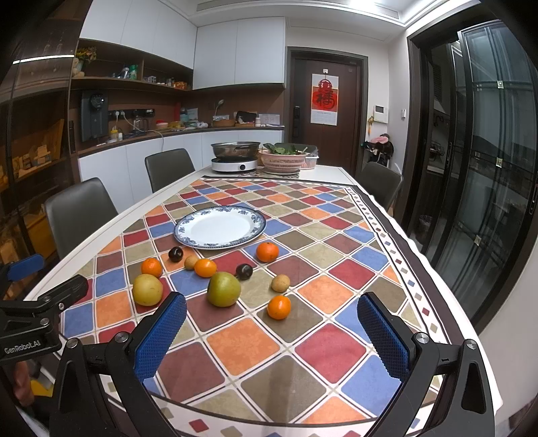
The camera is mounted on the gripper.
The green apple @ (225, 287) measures 4 cm across.
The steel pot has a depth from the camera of 92 cm.
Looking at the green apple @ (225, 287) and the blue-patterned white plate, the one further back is the blue-patterned white plate.
